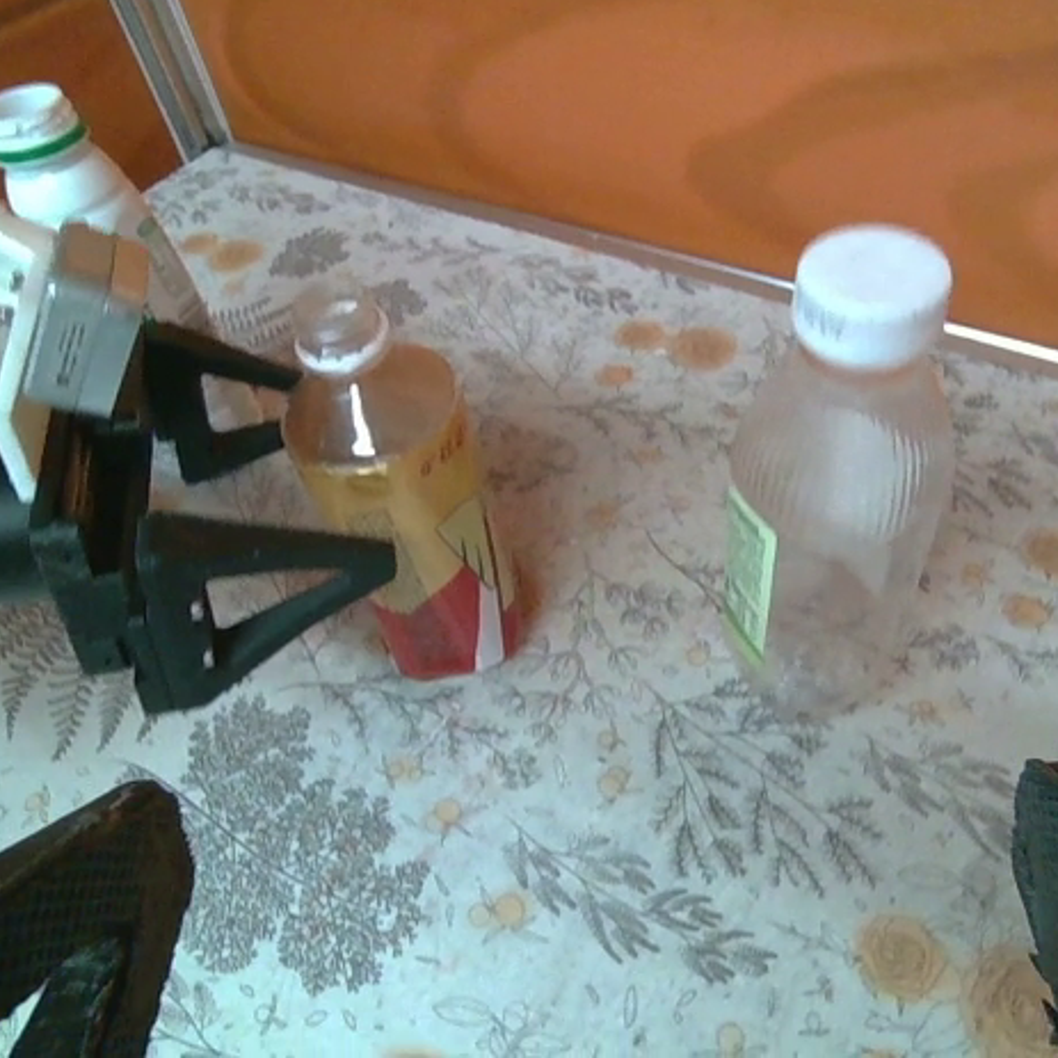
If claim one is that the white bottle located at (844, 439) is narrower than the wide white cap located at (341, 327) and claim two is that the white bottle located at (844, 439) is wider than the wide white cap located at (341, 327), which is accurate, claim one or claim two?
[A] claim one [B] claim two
B
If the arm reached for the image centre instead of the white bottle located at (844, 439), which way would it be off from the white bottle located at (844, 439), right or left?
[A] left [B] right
A
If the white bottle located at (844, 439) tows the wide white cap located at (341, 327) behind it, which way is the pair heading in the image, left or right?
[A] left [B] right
B
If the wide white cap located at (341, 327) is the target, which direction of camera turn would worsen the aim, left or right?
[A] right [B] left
A
